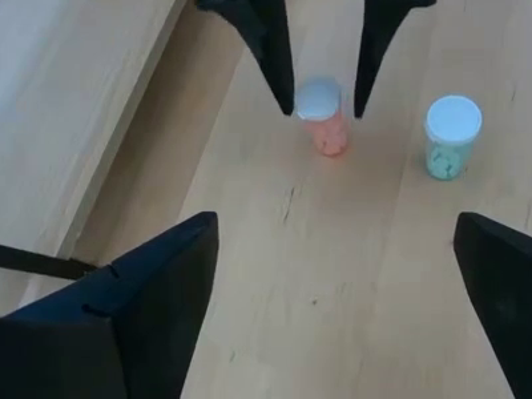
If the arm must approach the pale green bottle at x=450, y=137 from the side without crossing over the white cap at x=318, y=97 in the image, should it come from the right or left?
right
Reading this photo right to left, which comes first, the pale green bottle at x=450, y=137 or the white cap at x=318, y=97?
the pale green bottle
